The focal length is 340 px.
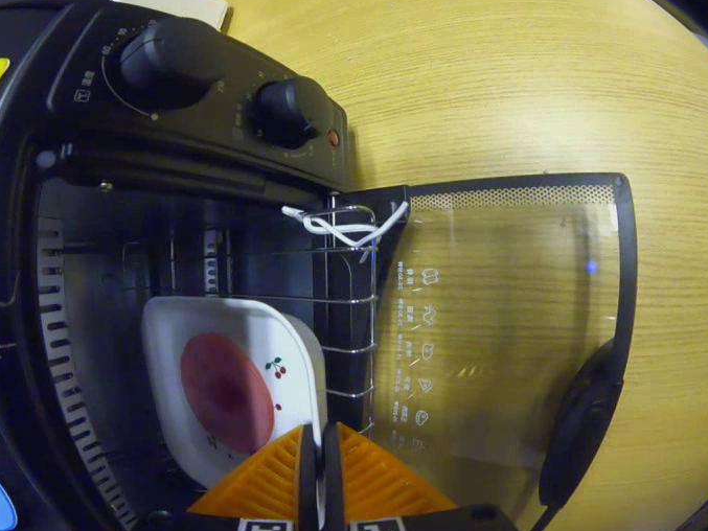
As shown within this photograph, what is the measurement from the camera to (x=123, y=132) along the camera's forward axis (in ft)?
0.253

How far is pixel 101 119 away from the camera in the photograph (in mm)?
69

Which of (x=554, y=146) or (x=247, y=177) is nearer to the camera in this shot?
(x=247, y=177)

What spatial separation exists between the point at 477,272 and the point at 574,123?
124mm

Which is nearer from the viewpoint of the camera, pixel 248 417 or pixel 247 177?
pixel 247 177

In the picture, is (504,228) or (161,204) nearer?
(161,204)

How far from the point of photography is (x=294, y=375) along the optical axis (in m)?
0.148

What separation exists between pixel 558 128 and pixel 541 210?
2.46 inches

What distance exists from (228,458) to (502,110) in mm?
303

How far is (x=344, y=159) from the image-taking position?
0.190 meters

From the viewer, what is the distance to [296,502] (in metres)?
0.077

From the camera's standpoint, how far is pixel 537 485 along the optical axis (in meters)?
0.158

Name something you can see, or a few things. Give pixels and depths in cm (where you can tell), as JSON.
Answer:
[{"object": "white square plate", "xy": [264, 341], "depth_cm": 15.6}, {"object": "white cord", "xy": [347, 232]}, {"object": "wire rack", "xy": [342, 320]}, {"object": "black toaster oven", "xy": [190, 90], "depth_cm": 8.8}, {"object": "wooden tabletop", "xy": [535, 59]}]

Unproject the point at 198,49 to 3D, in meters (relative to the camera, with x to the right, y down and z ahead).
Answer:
(-0.050, -0.086, 0.085)

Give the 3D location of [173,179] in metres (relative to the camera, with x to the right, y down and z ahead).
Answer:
(-0.060, -0.035, 0.100)

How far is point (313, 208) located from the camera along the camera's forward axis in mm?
172

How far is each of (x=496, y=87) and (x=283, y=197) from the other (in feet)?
0.519

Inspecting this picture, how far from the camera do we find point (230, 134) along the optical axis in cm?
11.4
